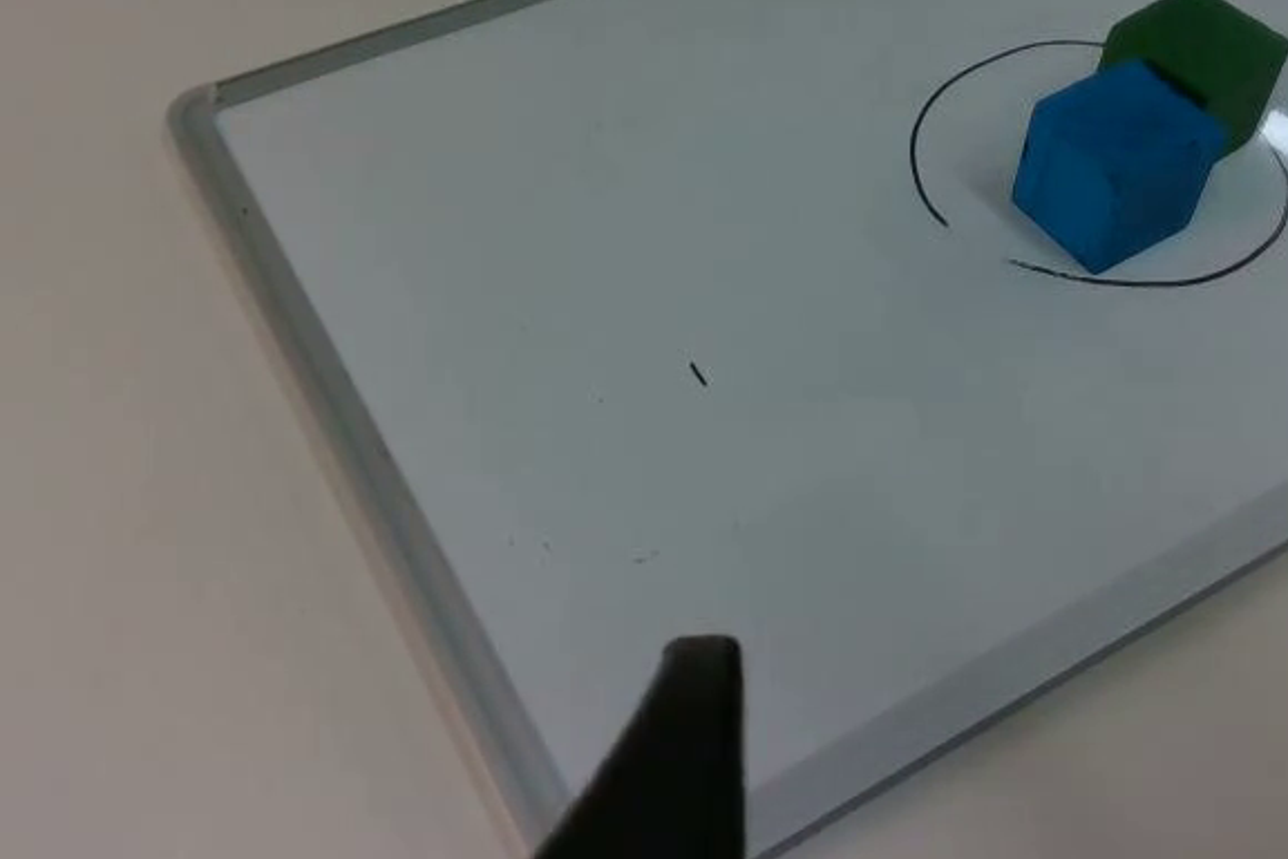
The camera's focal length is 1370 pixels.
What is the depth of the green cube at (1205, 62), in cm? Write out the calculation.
Actual span ≈ 6.1 cm
Endpoints: (1138, 11), (1265, 107)
Apparent span = sqrt((1265 - 1138)^2 + (107 - 11)^2) = 159 px
Distance = focal length * actual span / apparent span = 1370 * 6.1 / 159 = 52.6 cm
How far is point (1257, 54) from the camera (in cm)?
51.7
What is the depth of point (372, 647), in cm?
41.4
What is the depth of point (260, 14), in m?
0.617
